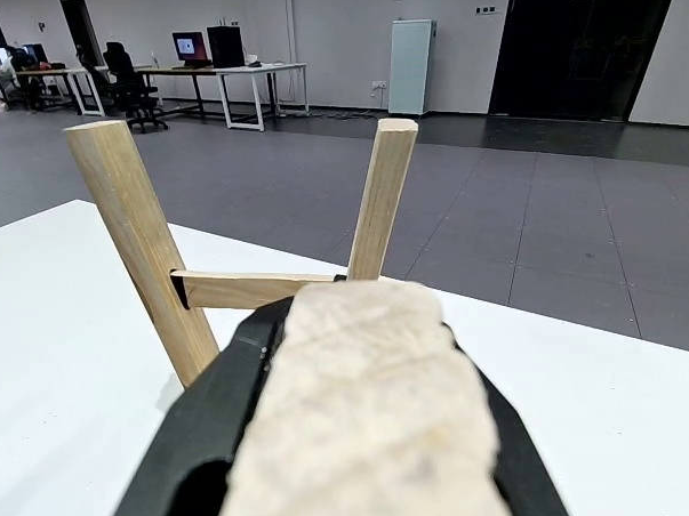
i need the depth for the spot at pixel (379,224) 12.9 cm
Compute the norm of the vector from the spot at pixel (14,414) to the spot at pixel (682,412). 54.5 cm
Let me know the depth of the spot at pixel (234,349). 7.4 cm
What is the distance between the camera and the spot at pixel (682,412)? 26.4 cm
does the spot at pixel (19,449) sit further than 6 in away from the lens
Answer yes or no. yes
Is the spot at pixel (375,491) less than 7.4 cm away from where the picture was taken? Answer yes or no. yes
